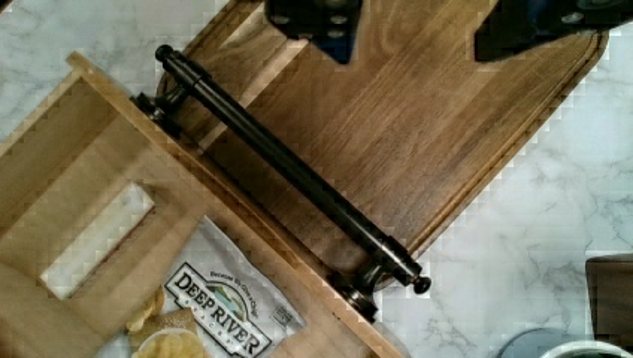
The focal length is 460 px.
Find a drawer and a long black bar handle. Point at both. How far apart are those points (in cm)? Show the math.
Drawer: at (88, 224), depth ~ 44.0 cm
Long black bar handle: at (290, 169), depth ~ 37.8 cm
Difference across the image ~ 20.3 cm
Depth difference = 44.0 - 37.8 = 6.2 cm
Straight-line distance = sqrt(difference across the image**2 + depth difference**2) = sqrt(20.3**2 + 6.2**2) = 21.2 cm
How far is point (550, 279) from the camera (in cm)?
43.0
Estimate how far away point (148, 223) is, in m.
0.436
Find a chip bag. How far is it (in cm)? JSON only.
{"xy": [217, 306], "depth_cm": 39.3}
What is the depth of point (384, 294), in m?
0.438
